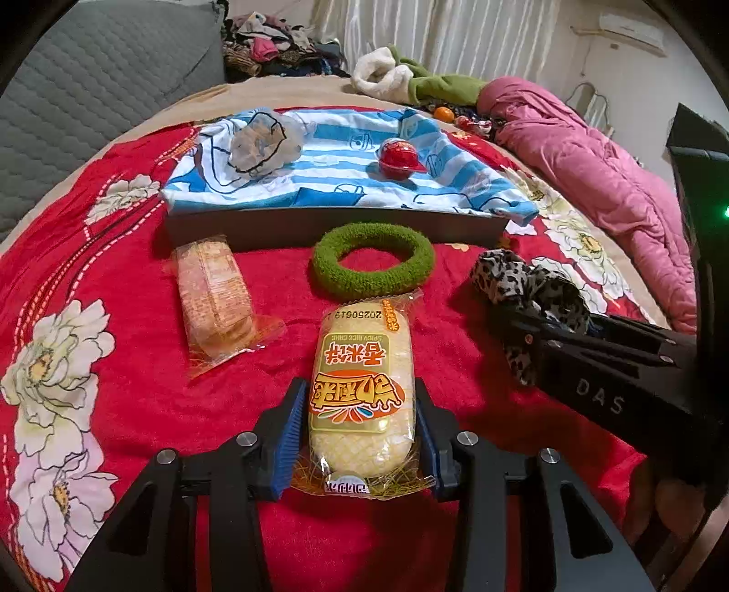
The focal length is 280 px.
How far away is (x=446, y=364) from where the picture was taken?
0.149 metres

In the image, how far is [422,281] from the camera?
180mm

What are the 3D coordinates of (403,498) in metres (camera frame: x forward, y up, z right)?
(0.099, -0.079, 0.018)

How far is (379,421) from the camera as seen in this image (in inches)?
3.48

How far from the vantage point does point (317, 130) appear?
32.6 centimetres

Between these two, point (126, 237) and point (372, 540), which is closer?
point (372, 540)

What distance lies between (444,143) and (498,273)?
24.7cm

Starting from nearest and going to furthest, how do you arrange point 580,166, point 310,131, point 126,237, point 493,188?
point 126,237 → point 493,188 → point 310,131 → point 580,166

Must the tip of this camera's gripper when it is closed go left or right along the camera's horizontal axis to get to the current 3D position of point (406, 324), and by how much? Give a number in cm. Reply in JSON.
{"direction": "right", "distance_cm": 2.1}

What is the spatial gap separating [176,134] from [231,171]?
10.28 inches

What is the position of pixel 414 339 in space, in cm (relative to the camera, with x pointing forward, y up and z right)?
(15.8, -1.6, 3.1)

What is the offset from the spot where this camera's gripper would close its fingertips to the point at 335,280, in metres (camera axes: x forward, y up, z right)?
(0.038, 0.054, -0.015)

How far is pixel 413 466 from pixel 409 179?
1.027ft

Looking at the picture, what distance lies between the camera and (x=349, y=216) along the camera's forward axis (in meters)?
0.200

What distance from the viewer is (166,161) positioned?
258 mm

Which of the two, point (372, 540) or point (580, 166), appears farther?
point (580, 166)

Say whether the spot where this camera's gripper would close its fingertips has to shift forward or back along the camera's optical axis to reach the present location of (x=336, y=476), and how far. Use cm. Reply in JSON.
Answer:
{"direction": "back", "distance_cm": 5.3}

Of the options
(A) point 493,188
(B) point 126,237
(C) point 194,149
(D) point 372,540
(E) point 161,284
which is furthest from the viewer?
(A) point 493,188

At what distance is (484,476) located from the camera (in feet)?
0.198

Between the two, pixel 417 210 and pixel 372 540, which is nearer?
pixel 372 540

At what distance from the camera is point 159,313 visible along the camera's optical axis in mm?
145

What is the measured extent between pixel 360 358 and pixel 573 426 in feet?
0.481

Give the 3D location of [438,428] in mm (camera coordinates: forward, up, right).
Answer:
(84, -38, 26)

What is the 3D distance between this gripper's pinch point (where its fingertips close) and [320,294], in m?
0.068

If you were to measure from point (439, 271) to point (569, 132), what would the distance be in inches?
27.85

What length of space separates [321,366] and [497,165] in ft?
1.485

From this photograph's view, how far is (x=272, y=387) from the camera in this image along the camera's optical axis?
0.129 metres
